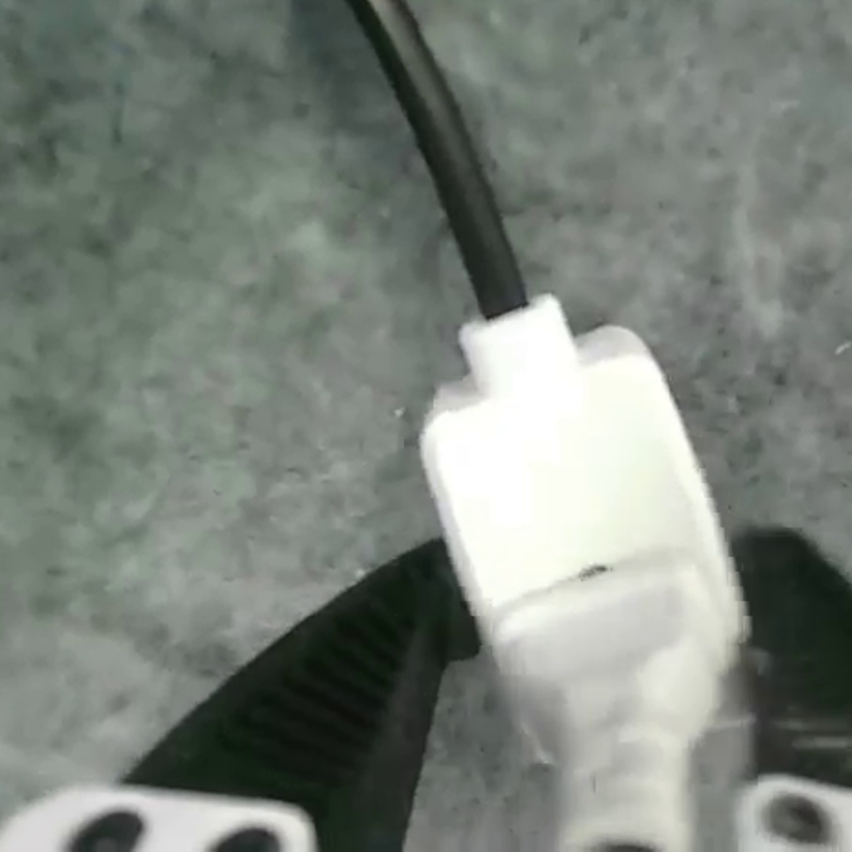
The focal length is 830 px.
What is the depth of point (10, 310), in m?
0.092
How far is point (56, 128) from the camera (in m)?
0.085
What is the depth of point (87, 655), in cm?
11.0
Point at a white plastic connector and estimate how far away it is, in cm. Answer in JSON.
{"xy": [565, 474], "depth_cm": 9.4}
